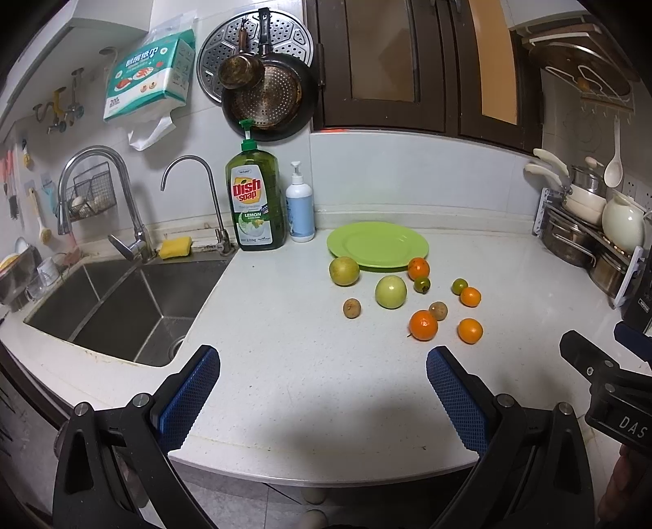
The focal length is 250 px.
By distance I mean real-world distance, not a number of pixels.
The estimated distance from pixel (316,181) to pixel (348,490) is six hundred nine millimetres.
Seen from the camera, of pixel (316,181) and pixel (458,351) the further one is pixel (316,181).
The camera sees pixel (258,165) at a depth of four hundred fifty-two millimetres.
The scene depth at pixel (280,374) is two hundred eighty-one millimetres.
The camera is separated from pixel (348,490) by one hundred seventy-five millimetres.
Pixel (231,466) is at a depth of one hundred eighty-one millimetres.
From where the picture was taken, pixel (137,257) is about six hundred four millimetres away.
